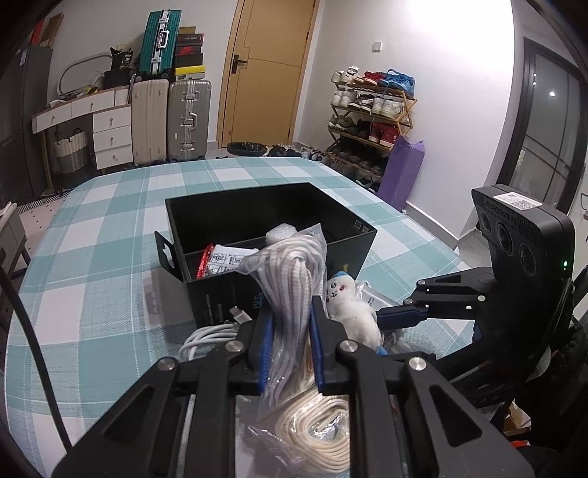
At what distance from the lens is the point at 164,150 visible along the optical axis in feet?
4.500

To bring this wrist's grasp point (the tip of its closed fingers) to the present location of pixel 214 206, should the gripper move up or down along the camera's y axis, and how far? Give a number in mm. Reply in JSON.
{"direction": "up", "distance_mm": 71}

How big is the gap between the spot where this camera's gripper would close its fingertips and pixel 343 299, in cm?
3.2

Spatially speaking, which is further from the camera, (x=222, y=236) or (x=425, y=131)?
(x=425, y=131)

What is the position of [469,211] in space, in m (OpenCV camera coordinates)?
(1.068, -0.205, 1.036)

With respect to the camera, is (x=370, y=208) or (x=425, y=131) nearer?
(x=370, y=208)

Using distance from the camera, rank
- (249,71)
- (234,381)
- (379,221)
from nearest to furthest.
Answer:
(234,381)
(379,221)
(249,71)

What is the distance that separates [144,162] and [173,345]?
1.711 m

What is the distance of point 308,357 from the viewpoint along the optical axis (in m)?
0.109

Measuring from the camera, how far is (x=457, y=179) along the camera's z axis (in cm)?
104.7

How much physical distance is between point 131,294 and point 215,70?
2.089m

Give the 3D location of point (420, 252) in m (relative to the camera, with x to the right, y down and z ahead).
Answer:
(0.211, 0.012, 0.325)

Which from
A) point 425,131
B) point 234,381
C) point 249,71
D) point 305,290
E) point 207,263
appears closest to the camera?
point 234,381

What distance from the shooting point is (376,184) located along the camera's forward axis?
4.598ft

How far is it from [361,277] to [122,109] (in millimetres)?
1732

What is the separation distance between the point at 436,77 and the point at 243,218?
154.6 centimetres

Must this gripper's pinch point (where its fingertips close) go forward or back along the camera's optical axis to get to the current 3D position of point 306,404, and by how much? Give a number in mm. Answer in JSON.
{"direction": "back", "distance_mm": 27}

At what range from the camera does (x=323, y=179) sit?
493 mm

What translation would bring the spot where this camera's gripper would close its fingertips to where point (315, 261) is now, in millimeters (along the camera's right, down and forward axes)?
(13, -26, -11)

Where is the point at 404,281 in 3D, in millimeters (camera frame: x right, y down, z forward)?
(146, 46, 262)

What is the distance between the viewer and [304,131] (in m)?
2.146

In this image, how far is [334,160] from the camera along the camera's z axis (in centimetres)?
173.1

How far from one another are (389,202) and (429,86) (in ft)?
2.792

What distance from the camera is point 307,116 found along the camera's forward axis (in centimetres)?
204.4

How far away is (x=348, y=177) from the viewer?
5.318 ft

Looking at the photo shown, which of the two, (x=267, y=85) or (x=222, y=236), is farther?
(x=267, y=85)

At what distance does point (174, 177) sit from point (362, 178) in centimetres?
141.0
